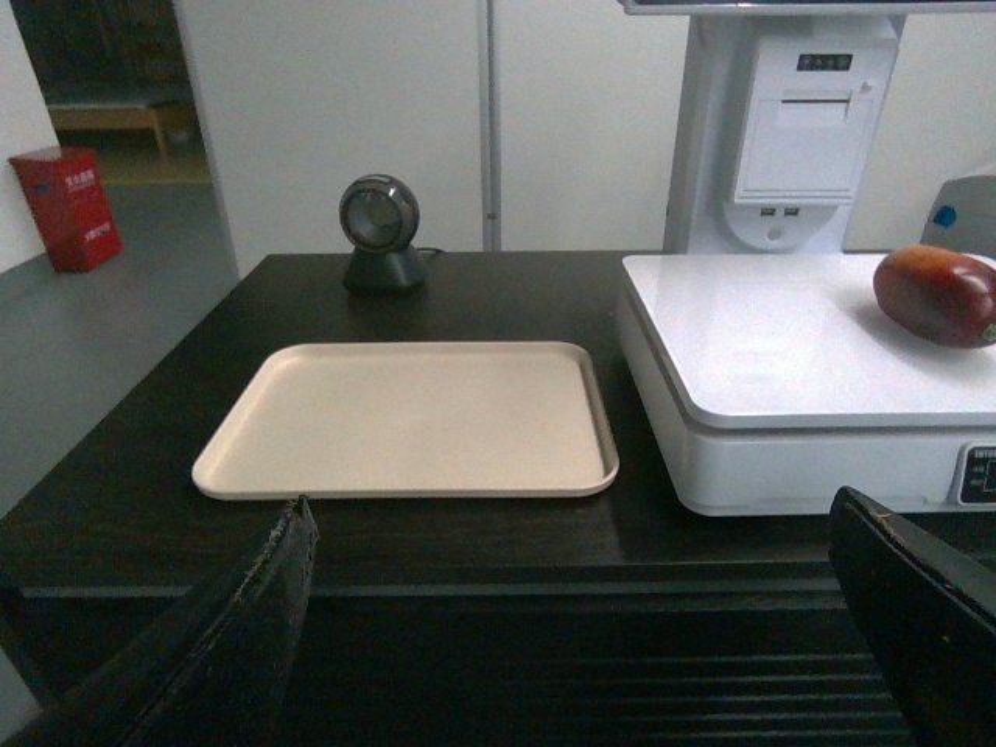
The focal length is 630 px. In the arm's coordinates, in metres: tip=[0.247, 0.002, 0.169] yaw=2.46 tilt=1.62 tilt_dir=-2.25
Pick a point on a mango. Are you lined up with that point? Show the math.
Mango: at (937, 296)
Where the gripper would land, going straight down: below the picture
Gap right in the picture ≈ 0.269 m
Gap up in the picture ≈ 0.305 m
Picture right, in the arm's axes = (cos(yaw), sin(yaw)) = (cos(2.46), sin(2.46)) = (-0.777, 0.630)
Picture up, in the arm's axes = (-sin(yaw), cos(yaw)) = (-0.630, -0.777)
Move = gap right × picture right + gap up × picture up = 0.269 × (-0.777, 0.630) + 0.305 × (-0.630, -0.777) = (-0.401, -0.068) m
New position = tip + move = (0.247, 0.002) + (-0.401, -0.068) = (-0.154, -0.066) m
Length of the move = √((-0.401)² + (-0.068)²) = 0.407 m
Lined up (within 0.02 m)? 0.407 ≥ 0.02, so no
